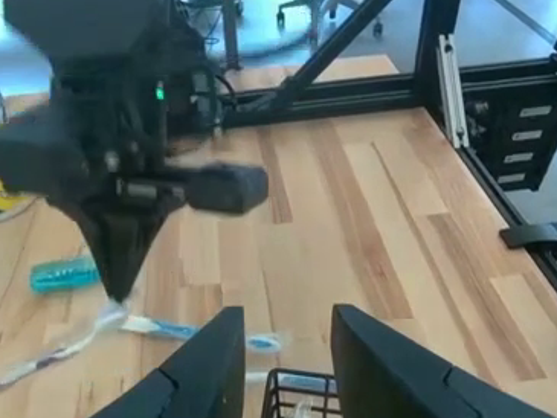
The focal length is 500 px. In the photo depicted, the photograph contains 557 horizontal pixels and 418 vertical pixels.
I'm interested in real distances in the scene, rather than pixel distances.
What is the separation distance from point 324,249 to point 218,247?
0.12 metres

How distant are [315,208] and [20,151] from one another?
39.9 cm

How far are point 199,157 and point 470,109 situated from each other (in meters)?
0.41

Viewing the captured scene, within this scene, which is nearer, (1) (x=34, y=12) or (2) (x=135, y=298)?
(1) (x=34, y=12)

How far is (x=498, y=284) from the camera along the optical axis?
0.49 meters

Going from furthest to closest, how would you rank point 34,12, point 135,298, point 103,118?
point 135,298 > point 103,118 > point 34,12

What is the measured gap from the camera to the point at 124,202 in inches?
11.23

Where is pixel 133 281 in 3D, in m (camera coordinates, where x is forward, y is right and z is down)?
(0.319, -0.096, 0.048)

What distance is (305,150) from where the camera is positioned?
67.9 centimetres

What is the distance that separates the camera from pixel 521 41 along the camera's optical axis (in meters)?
2.82

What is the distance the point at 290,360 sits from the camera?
433 millimetres

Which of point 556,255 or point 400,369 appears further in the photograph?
point 556,255

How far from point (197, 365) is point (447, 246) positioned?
50.1cm

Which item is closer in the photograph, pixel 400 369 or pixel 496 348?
pixel 400 369

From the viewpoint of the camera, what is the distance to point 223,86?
78.7 cm

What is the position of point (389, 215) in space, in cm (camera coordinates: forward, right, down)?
(57.6, 12.6, 0.8)

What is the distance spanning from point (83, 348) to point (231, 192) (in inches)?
11.05

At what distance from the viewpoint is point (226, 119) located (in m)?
0.72

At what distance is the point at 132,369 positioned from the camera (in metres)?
0.43

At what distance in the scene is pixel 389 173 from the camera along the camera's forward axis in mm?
637

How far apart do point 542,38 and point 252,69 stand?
2556mm

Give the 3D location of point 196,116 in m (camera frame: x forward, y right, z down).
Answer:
(0.715, -0.120, -0.133)

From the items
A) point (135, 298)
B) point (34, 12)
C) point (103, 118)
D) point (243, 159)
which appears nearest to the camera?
point (34, 12)
